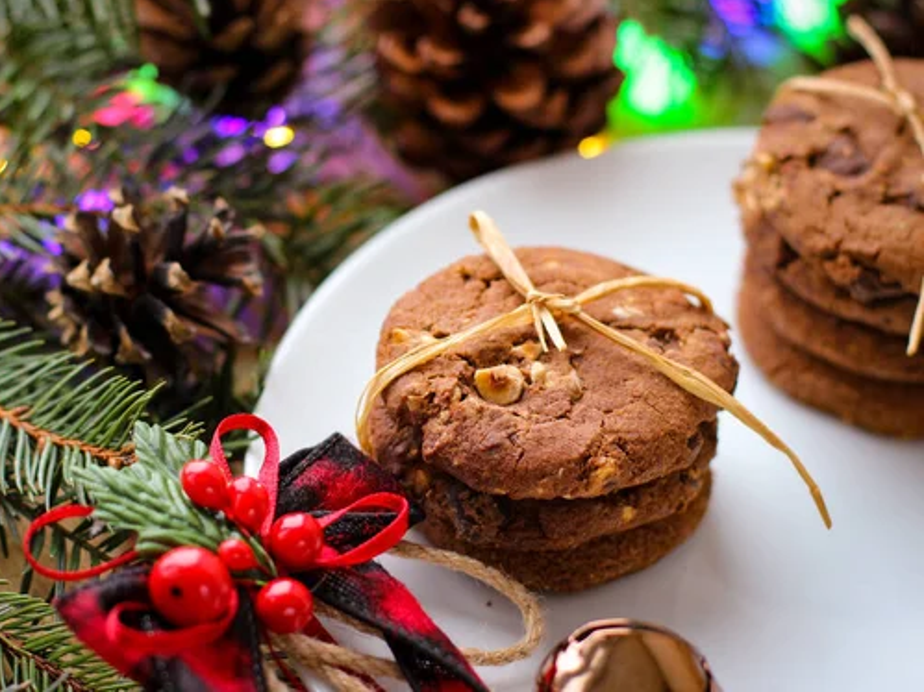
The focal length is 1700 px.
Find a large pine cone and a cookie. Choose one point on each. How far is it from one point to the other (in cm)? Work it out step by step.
Large pine cone: at (158, 289), depth ≈ 37.1 cm
Cookie: at (545, 393), depth ≈ 34.6 cm
Offset in the image plane ≈ 8.5 cm
Depth offset = 37.1 - 34.6 = 2.5 cm
Straight-line distance = √(offset in the image plane² + depth offset²) = √(8.5² + 2.5²) = 8.9 cm
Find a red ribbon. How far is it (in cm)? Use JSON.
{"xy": [271, 485], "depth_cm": 32.8}
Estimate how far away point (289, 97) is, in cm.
45.9
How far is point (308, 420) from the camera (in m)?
0.385
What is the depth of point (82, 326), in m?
0.371
